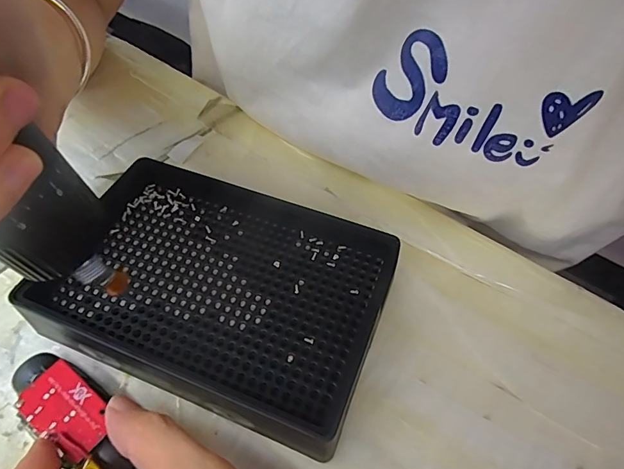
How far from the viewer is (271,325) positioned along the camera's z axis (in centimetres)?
18.0

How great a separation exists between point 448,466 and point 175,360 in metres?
0.11

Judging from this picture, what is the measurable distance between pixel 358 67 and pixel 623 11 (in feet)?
0.34

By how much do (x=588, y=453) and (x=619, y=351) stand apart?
5.0cm

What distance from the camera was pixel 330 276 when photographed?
0.19 m

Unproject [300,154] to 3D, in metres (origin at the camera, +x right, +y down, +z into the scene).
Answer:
(-0.007, -0.049, 0.267)

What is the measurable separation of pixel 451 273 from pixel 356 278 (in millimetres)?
54

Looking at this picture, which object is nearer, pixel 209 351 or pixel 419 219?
pixel 209 351

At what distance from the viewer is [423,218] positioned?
0.23 metres

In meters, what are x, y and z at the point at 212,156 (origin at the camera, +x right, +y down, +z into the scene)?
(-0.060, -0.047, 0.262)

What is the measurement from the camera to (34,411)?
0.16m

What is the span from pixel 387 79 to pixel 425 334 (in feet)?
0.38

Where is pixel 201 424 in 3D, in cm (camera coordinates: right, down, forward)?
(-4.3, 7.5, 17.3)

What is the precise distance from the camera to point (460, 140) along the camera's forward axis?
174 mm

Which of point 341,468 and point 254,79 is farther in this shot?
point 254,79

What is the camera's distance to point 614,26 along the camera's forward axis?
13.2cm

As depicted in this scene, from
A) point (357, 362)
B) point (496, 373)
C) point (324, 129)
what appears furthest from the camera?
point (324, 129)

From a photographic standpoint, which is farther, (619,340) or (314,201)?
(314,201)

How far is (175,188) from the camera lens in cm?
22.3

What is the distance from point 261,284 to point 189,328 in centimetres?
3.4

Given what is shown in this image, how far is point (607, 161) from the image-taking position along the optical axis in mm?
163

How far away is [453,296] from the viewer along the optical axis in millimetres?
208

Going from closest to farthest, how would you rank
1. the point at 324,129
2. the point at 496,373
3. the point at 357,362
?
the point at 357,362 → the point at 496,373 → the point at 324,129
